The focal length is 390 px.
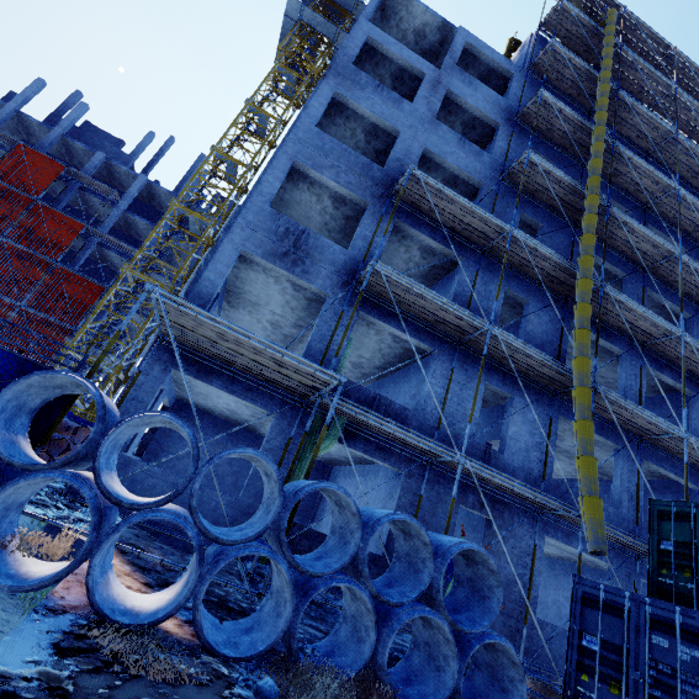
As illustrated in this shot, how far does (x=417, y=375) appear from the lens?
47.8 feet

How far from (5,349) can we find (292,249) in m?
7.69

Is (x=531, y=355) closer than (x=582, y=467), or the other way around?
(x=582, y=467)

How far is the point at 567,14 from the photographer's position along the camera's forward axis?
20.2 m

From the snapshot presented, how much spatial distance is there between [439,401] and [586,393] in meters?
3.94

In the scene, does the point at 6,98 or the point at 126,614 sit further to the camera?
the point at 6,98

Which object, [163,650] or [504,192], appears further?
[504,192]

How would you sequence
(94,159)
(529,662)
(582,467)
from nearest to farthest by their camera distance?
(582,467) < (529,662) < (94,159)

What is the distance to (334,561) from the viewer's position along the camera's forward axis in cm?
572

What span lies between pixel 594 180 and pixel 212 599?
1744 cm

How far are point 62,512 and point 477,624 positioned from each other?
753 cm

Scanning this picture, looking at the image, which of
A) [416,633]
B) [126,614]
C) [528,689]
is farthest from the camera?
[528,689]

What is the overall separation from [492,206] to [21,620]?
1722 centimetres

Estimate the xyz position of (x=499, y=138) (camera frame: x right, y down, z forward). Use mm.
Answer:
(6652, -9354, 17381)

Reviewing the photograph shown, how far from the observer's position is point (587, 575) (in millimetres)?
18295

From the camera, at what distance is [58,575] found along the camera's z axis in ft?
13.9

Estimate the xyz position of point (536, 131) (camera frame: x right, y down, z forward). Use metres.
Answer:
(8.64, -10.09, 18.14)

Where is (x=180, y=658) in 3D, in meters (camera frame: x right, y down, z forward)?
(-1.75, 3.20, 4.13)

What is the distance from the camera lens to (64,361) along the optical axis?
29676 mm

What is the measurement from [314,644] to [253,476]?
171 inches

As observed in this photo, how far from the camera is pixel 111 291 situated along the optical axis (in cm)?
2015

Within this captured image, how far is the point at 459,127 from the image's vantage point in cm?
1897

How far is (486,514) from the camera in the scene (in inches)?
467
